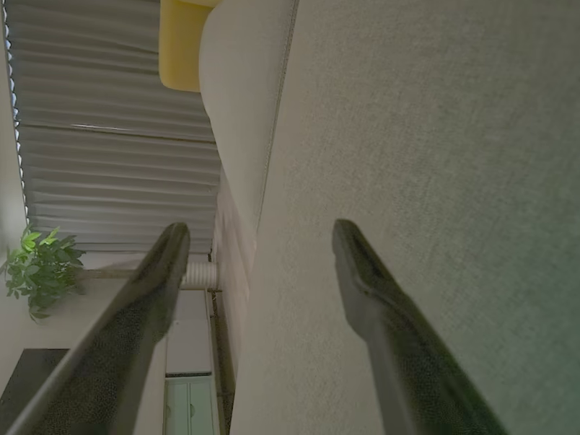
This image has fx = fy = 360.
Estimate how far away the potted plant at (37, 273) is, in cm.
339.4
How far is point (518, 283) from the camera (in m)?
0.111
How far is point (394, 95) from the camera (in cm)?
17.1
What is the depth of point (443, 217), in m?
0.140
